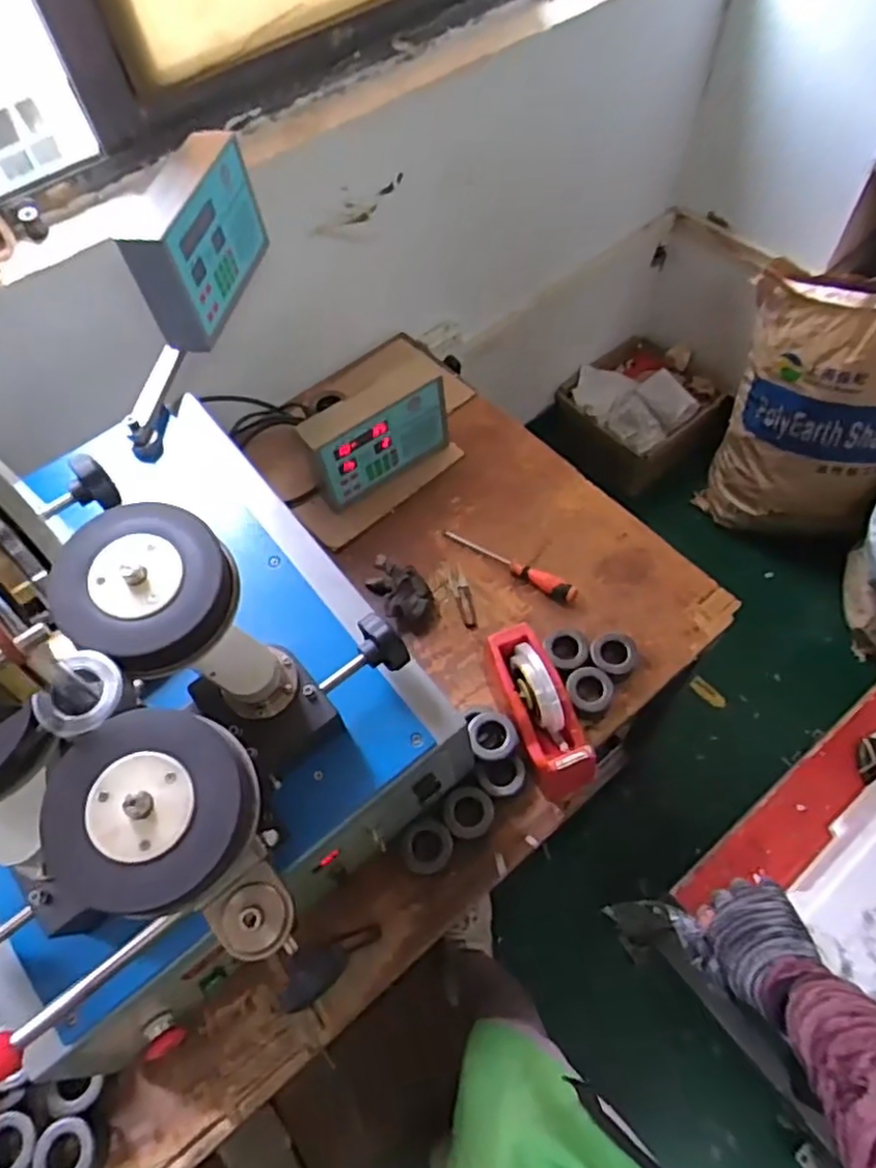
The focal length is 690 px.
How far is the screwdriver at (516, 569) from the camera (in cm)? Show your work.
Opposite edges: (446, 531), (571, 604)
Real size across the view ~ 21.2 cm
Size in pixels = sqrt((571 - 446)**2 + (604 - 531)**2) = 145 px
Distance = focal length * real size / size in pixels = 690 * 21.2 / 145 = 100.9 cm
